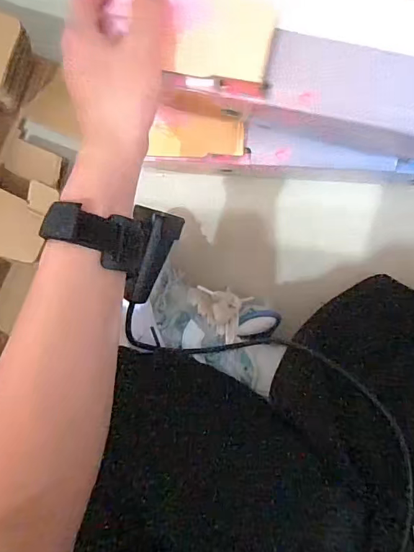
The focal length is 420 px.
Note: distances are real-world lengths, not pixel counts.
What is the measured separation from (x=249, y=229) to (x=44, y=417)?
12.06 inches

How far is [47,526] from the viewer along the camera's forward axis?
0.258 m

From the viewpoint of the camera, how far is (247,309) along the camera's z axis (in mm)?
445

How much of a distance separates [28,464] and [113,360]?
0.072 m

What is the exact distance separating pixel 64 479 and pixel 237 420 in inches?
7.15

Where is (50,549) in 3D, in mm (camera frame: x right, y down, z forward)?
(-85, 149, 259)

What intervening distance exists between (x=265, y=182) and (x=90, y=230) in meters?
0.274

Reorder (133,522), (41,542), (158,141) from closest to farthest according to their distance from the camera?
(41,542) < (133,522) < (158,141)

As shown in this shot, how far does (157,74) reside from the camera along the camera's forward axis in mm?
286

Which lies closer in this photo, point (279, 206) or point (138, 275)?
point (138, 275)

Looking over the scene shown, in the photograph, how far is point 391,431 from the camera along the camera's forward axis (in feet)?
1.311

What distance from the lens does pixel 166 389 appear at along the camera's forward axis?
405mm

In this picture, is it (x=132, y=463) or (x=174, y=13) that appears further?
(x=132, y=463)

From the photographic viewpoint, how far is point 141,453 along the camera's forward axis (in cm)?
38.2

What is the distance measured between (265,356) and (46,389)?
8.65 inches

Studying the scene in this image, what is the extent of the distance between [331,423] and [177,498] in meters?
0.153

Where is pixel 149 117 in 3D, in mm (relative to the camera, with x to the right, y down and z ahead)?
(-40, -111, 288)

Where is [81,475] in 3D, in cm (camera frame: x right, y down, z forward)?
(-7.5, 11.9, 27.7)

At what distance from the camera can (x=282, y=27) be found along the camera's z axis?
0.282 m

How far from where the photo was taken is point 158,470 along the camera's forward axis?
15.13 inches

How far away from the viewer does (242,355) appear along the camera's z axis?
42.6 cm

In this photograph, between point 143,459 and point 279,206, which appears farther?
point 279,206

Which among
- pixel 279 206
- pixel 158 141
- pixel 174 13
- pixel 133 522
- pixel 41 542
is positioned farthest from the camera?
pixel 279 206
